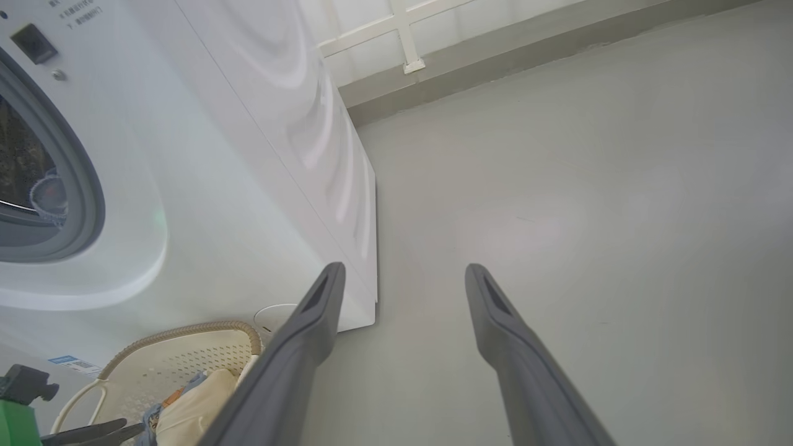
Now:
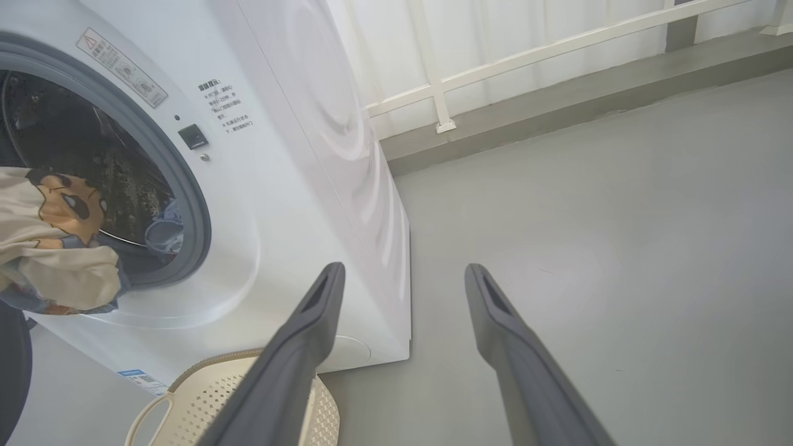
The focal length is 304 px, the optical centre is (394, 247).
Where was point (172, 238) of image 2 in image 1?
[67, 198]
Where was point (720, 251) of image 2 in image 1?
[712, 188]
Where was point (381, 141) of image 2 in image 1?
[341, 84]
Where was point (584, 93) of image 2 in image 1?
[565, 23]
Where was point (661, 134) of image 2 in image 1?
[647, 66]
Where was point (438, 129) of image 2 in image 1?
[406, 69]
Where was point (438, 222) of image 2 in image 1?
[407, 173]
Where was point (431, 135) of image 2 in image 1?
[398, 76]
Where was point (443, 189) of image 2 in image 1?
[412, 137]
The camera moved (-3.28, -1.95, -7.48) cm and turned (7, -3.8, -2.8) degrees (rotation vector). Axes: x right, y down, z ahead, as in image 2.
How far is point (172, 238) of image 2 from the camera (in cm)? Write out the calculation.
In image 1: (67, 198)
Lens distortion: too large to triangulate
Depth by eye ≈ 46.6 cm
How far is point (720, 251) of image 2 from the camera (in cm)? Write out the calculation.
In image 1: (712, 188)
Lens distortion: too large to triangulate
Depth by eye ≈ 51.2 cm
